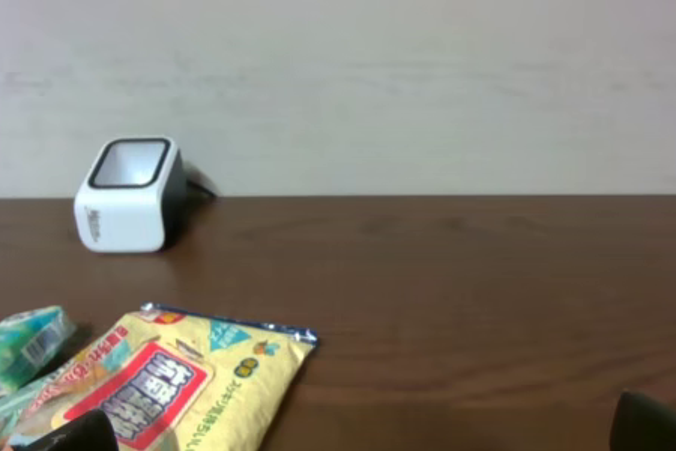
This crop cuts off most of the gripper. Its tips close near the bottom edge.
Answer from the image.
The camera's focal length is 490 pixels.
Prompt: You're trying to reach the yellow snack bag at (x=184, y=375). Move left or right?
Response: Left.

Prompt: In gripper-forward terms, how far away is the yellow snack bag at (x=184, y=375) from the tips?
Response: Approximately 6.5 inches.

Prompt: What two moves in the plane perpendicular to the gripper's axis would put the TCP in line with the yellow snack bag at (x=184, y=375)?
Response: 4.0 inches left / 4.2 inches down.

